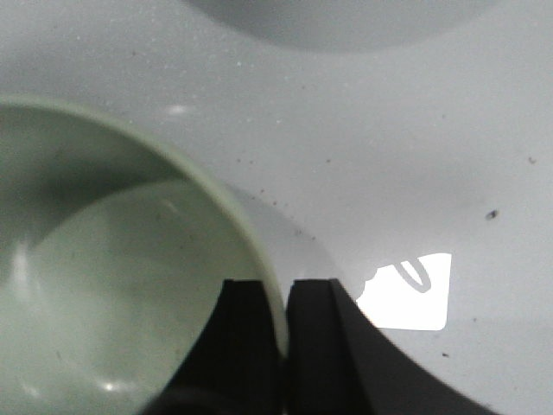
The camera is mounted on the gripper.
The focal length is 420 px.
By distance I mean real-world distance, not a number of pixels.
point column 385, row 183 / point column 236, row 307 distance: 3.0 inches
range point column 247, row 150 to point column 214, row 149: 0.5 inches
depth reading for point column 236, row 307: 3.9 inches
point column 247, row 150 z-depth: 6.1 inches
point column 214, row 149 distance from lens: 6.1 inches
